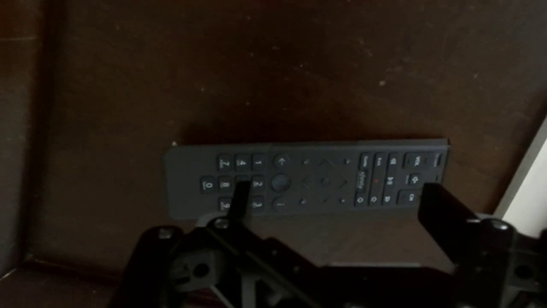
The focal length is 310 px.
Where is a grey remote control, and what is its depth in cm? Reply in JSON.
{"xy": [307, 170], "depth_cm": 18.2}
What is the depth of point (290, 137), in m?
0.198
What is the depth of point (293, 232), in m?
0.221
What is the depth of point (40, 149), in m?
0.190
